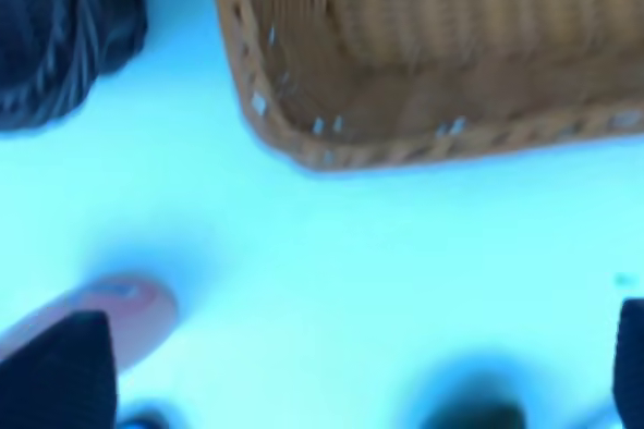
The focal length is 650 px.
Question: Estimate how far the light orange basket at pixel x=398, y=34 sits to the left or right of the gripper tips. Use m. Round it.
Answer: 0.02 right

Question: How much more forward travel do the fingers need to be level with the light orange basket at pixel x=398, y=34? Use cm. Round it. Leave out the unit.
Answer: 19

